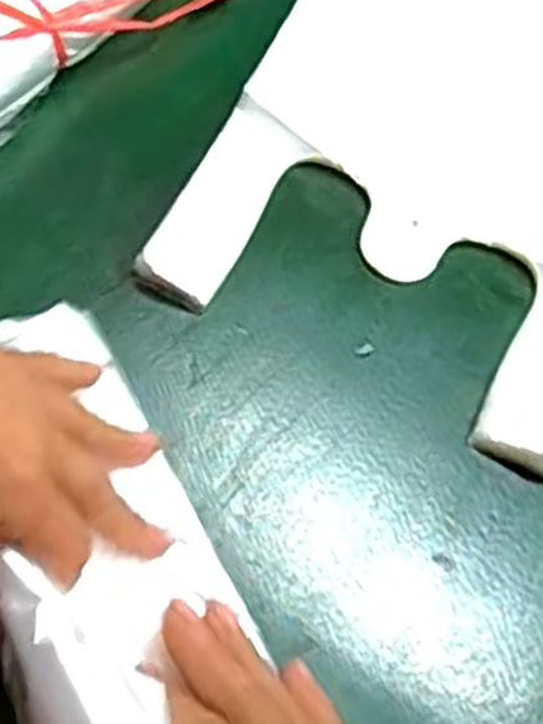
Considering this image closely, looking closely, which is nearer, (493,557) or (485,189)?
(493,557)

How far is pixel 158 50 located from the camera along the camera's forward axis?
47.6 cm

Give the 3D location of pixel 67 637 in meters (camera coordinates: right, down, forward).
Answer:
(-0.062, 0.083, 0.289)

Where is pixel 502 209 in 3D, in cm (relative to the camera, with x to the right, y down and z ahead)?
(10.8, -7.2, 45.5)

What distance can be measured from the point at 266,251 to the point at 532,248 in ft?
0.405

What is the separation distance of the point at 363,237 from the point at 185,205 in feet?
0.274

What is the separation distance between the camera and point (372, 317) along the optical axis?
1.408 feet

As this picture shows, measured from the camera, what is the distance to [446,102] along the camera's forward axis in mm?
473

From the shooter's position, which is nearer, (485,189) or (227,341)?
(227,341)

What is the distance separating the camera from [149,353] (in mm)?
403

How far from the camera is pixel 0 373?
30.9 centimetres

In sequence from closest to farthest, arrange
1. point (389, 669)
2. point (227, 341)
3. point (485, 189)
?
point (389, 669), point (227, 341), point (485, 189)

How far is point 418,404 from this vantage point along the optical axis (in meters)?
0.415

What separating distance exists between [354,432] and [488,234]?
4.67 inches

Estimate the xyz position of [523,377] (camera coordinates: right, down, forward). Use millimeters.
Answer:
(108, 6, 420)

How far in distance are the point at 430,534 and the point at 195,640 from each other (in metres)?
0.110

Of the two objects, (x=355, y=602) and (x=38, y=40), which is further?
(x=38, y=40)

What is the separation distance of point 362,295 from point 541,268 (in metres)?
0.084

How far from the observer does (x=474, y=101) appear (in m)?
0.474

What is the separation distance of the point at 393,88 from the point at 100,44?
14.8cm

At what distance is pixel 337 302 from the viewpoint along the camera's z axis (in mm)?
429

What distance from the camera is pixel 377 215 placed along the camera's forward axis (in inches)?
17.61

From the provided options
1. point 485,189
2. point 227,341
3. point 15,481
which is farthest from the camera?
point 485,189
